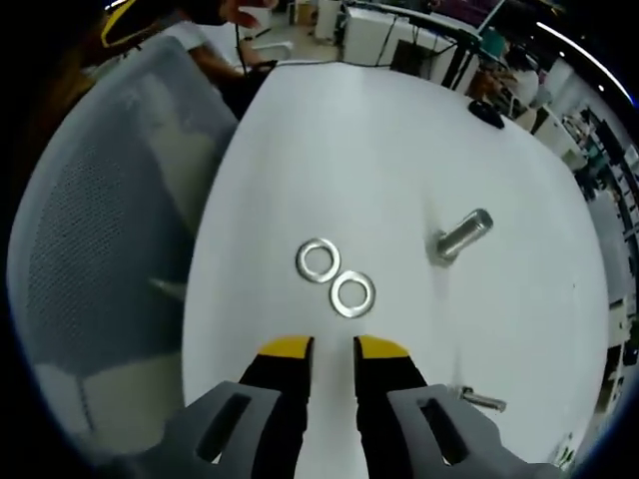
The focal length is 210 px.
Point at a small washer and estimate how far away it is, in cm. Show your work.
Pixel: (360, 278)
Edge pixels: (336, 278), (369, 310)
Size in pixels = √((369 - 336)² + (310 - 278)²) = 46 px
Real size ≈ 3.5 cm
Depth = focal length · real size / size in pixels = 210 · 3.5 / 46 = 16.0 cm
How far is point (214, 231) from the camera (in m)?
0.167
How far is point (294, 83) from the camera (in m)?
0.273
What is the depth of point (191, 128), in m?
0.172
